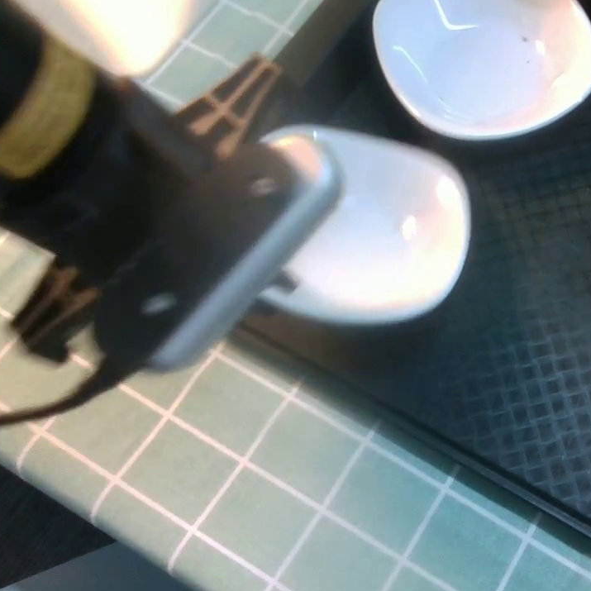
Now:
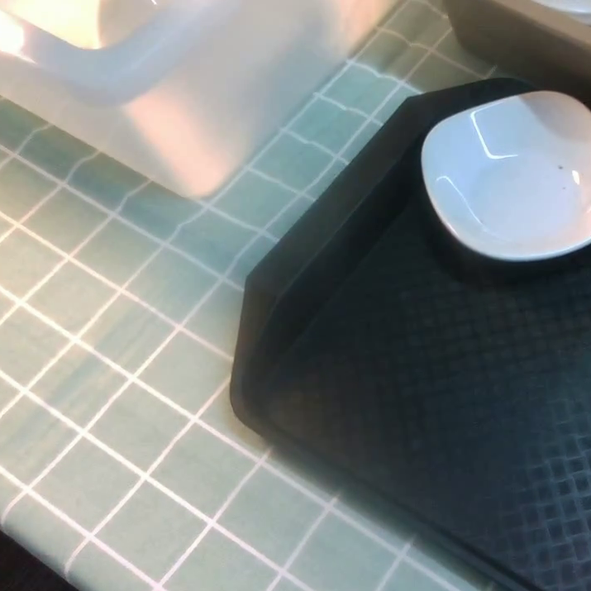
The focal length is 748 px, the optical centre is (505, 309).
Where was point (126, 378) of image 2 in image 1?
hidden
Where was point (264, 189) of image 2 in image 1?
[206, 62]
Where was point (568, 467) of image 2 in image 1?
[533, 352]
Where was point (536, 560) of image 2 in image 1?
[501, 443]
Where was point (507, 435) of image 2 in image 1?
[470, 321]
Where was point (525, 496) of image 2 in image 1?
[489, 381]
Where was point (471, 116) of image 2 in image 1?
out of view
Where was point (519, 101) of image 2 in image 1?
out of view
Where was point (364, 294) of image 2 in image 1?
hidden
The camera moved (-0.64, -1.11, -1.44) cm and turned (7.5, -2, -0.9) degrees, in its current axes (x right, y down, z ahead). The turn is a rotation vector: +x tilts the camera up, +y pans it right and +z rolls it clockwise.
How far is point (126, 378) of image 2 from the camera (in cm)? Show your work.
Match in image 1: hidden, so can't triangulate
Estimated depth ≈ 43.5 cm
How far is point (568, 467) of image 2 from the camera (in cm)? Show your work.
Match in image 1: (533, 352)
Lens distortion: small
Corrected for the turn = (533, 352) rotated by (-7.5, 2, 0.9) degrees = (558, 452)
Disparity in y = 452 − 467 = -15 px
Pixels from centre = 452 − 309 = 143 px
Depth = (focal length × move down − pixels from centre × move ahead) ÷ disparity = (748 × (-1.11) − 143 × (-1.44)) ÷ (-15) = (-830.28 − (-205.92)) ÷ (-15) = -624.36 ÷ (-15) = 41.6 cm
